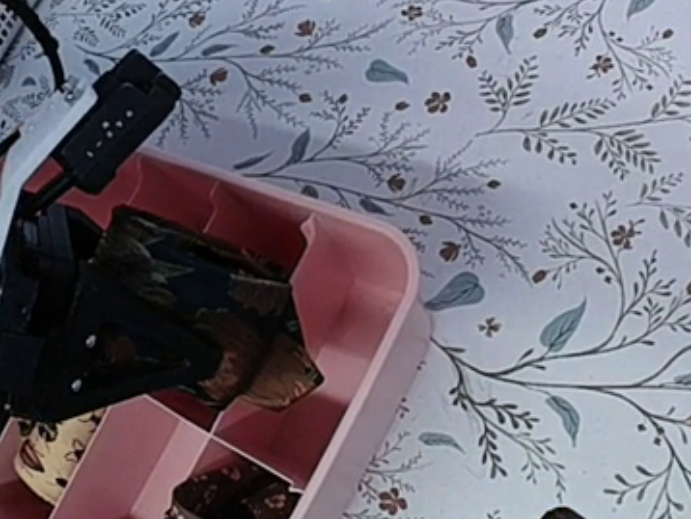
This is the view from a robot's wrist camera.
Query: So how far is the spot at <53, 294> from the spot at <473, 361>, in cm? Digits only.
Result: 21.1
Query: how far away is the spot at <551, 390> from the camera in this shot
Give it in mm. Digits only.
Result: 319
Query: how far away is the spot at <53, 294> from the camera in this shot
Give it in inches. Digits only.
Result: 8.6
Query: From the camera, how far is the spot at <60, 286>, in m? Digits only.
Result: 0.220
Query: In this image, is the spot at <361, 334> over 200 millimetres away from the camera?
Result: yep
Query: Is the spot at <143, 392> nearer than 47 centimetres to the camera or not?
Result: yep
